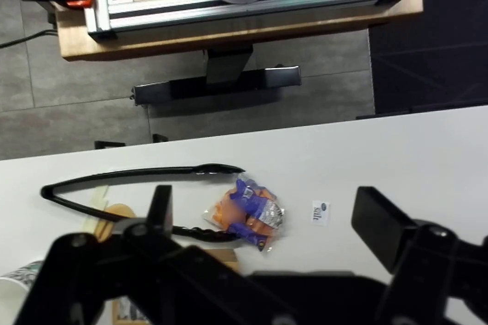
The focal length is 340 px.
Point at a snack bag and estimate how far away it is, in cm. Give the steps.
Pixel: (246, 214)
Endpoints: (223, 196), (278, 228)
Size in pixels = sqrt((278 - 223)^2 + (228 - 196)^2) = 64 px
Actual size: about 9.2 cm
Distance from the camera = focal length * actual size / size in pixels = 340 * 9.2 / 64 = 48.9 cm
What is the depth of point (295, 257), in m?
0.531
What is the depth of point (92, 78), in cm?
137.4
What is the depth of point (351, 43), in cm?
133.7
